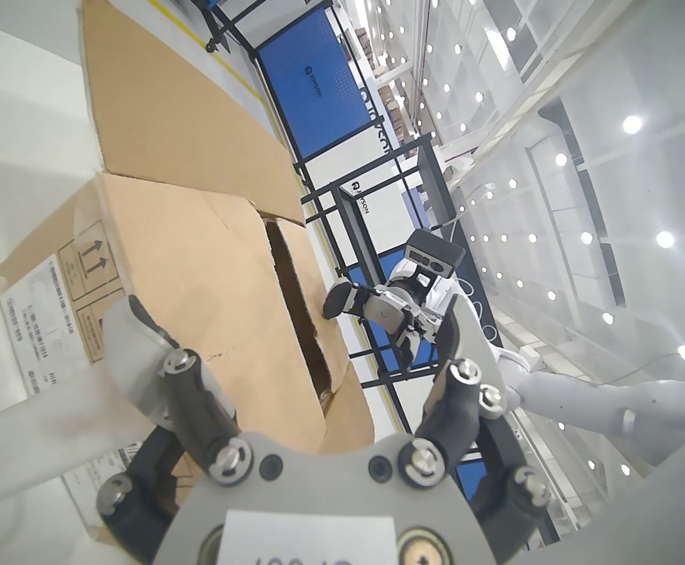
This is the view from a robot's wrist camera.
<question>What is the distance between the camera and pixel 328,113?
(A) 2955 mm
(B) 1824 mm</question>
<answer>A</answer>
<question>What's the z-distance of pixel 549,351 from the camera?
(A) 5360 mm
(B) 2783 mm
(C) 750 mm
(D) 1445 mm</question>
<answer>A</answer>
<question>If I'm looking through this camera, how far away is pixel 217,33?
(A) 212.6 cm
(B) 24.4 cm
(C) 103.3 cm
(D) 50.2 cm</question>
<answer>A</answer>
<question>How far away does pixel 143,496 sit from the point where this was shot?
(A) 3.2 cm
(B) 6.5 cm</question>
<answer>B</answer>
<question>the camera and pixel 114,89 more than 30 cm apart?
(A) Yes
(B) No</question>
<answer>B</answer>
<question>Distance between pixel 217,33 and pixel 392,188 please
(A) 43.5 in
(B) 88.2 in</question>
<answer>B</answer>
